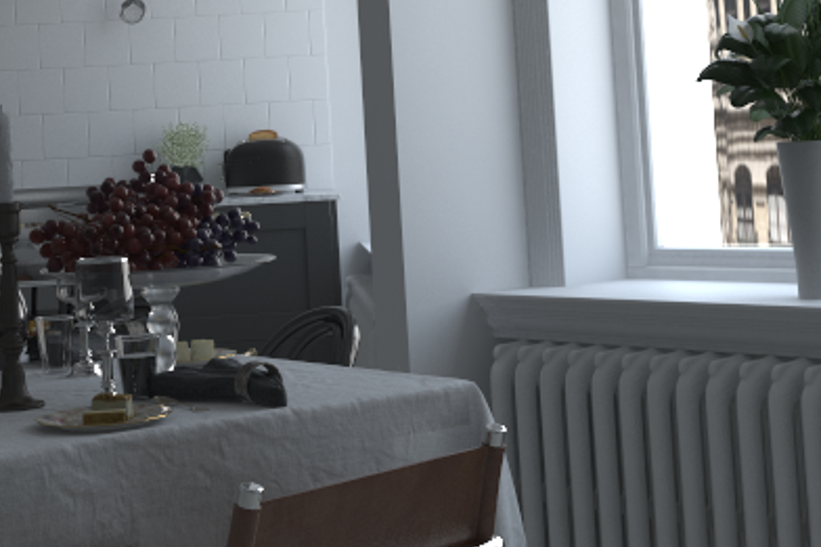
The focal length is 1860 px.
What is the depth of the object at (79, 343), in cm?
334.1
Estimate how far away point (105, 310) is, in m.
2.605
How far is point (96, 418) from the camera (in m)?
2.493
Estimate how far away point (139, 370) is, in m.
2.683
